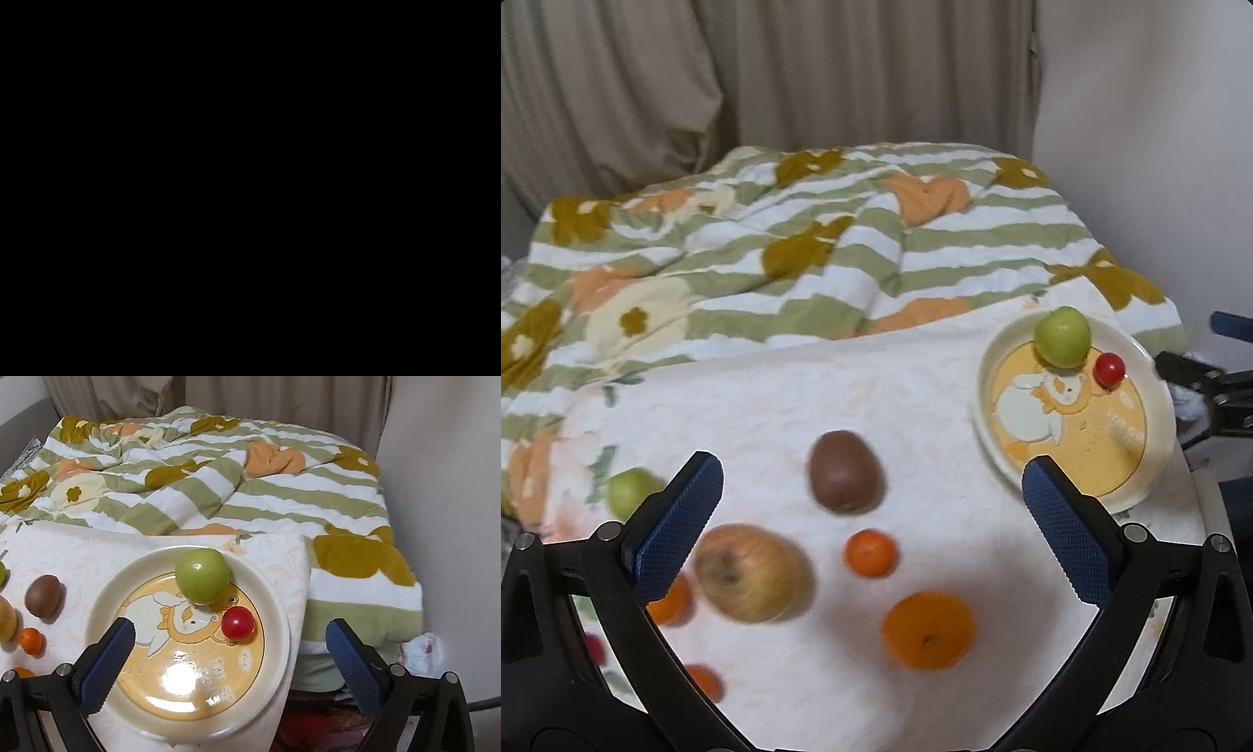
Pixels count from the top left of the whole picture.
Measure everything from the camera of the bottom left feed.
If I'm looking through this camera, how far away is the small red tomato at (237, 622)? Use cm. approx. 19.9 centimetres
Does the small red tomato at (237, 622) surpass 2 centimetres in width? yes
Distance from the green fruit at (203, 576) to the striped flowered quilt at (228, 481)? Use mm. approx. 501 millimetres
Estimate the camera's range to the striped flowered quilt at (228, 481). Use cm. approx. 64.8 centimetres
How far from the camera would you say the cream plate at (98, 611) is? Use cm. approx. 21.0 centimetres
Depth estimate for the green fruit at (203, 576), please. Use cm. approx. 20.7 centimetres
